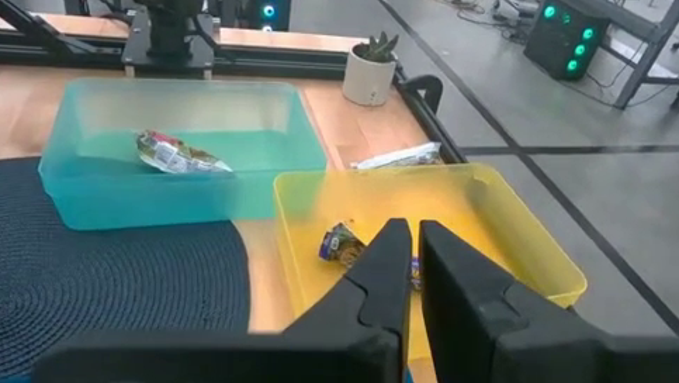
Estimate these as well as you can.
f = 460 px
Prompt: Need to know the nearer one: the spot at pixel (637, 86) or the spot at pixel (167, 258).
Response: The spot at pixel (167, 258) is in front.

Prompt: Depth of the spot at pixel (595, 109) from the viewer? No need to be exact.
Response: 10 feet.

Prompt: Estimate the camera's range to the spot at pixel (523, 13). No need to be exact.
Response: 13 feet, roughly.

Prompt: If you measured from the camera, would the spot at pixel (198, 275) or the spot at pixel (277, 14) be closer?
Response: the spot at pixel (198, 275)

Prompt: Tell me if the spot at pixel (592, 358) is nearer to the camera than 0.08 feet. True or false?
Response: False.

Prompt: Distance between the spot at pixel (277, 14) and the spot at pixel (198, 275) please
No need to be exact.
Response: About 9 feet, straight-line.

